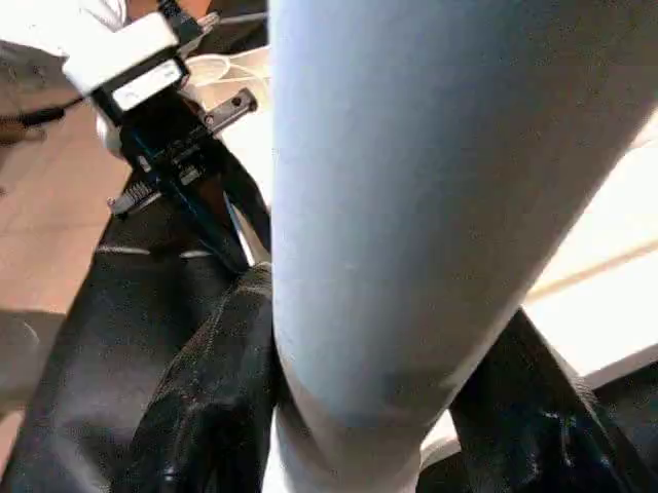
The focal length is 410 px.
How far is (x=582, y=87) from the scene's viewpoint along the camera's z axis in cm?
3.6

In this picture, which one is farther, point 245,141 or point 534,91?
point 245,141

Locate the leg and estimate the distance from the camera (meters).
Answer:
(411, 205), 0.045 meters

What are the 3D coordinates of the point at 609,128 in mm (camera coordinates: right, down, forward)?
(28, -12, 39)

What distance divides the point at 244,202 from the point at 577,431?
0.241m

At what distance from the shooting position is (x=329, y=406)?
0.077 metres

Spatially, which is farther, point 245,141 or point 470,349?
point 245,141

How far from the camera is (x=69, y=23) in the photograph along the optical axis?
0.842 feet

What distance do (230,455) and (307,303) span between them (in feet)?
0.090

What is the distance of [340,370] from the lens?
69mm

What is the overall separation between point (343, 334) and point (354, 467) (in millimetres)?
45

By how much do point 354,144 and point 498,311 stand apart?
0.115ft

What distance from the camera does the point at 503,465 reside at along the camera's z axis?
70 mm

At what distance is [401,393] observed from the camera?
0.235ft

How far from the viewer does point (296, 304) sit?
65 millimetres

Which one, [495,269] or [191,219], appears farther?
[191,219]

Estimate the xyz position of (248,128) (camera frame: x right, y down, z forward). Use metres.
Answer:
(-0.073, -0.115, 0.371)

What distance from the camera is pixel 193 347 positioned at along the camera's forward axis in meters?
0.073
